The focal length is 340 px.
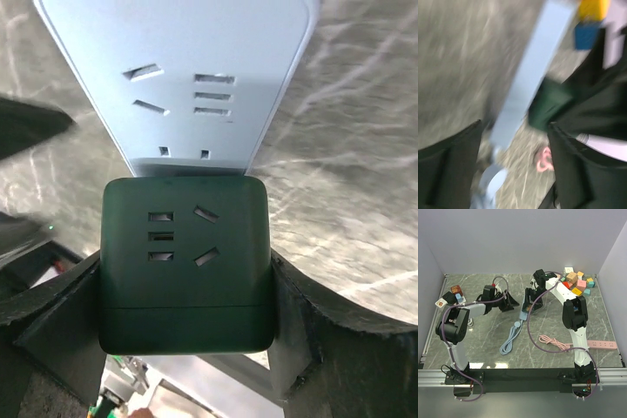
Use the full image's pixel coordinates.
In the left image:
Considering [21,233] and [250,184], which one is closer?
[250,184]

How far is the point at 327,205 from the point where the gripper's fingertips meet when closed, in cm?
8.5

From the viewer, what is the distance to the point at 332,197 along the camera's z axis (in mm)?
182

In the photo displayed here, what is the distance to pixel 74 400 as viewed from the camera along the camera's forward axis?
93 mm

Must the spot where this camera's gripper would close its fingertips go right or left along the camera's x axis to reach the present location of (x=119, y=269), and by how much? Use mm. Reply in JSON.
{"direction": "left", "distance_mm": 19}

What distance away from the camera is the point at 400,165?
0.150m

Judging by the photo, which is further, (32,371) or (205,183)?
(205,183)

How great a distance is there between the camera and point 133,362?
1.092 m

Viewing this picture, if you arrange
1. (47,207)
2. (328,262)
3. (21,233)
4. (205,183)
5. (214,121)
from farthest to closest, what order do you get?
(47,207), (328,262), (21,233), (205,183), (214,121)

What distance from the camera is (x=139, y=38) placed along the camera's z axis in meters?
0.056

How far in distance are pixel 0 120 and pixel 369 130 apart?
170 millimetres

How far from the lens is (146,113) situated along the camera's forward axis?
81 millimetres

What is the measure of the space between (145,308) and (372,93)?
117 mm

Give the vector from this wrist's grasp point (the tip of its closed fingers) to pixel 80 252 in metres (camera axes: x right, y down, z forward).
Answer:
(-0.182, 0.048, 0.355)

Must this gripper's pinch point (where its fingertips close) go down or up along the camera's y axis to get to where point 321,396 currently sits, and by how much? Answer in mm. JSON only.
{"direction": "down", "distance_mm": 21}

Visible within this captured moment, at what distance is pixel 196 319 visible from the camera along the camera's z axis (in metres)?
0.103

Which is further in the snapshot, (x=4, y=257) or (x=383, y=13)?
(x=4, y=257)

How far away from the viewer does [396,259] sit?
0.189 meters

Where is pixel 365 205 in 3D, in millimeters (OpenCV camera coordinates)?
(79, -2, 175)

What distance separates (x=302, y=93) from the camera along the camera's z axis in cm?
15.0

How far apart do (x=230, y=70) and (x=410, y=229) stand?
14.8 centimetres

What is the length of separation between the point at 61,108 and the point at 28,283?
1.233 feet

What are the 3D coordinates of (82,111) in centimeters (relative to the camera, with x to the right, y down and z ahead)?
(-9.2, -7.1, 24.6)

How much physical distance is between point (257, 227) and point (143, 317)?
4.5 centimetres

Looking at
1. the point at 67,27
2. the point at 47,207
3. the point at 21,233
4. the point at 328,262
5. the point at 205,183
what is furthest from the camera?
the point at 47,207

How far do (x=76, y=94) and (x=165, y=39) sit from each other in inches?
8.02

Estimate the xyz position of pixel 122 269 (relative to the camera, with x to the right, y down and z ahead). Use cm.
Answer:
(-2.7, 1.9, 10.7)
